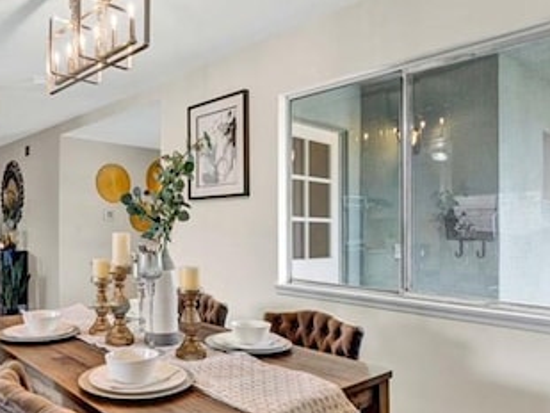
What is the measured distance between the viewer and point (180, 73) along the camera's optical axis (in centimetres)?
391

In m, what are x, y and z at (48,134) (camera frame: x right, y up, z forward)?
(-3.04, 0.97, 5.99)

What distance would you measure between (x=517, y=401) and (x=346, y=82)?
1840mm

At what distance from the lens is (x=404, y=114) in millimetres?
2822

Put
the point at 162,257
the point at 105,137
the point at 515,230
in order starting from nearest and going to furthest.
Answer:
the point at 162,257
the point at 515,230
the point at 105,137

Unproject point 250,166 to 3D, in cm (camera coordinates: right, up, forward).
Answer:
(-20, 28, 340)

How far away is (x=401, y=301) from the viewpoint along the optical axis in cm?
263

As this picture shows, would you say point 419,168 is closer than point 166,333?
No

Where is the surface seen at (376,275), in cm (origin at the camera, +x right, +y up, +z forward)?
(56, -40, 295)

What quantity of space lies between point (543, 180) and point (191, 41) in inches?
86.3

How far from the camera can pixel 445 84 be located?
273 centimetres

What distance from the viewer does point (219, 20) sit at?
297 centimetres

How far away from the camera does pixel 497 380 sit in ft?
7.69

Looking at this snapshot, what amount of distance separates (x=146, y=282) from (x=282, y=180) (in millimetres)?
1652

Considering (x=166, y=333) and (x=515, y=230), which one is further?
(x=515, y=230)

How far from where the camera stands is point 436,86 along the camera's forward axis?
275 centimetres

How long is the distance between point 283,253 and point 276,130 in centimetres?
82

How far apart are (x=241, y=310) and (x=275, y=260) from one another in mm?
475

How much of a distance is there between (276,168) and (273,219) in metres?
0.34

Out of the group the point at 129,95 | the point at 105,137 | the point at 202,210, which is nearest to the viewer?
the point at 202,210

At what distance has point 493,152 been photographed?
2.59 metres

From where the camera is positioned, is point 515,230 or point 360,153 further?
point 360,153

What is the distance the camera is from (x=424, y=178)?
2770 mm
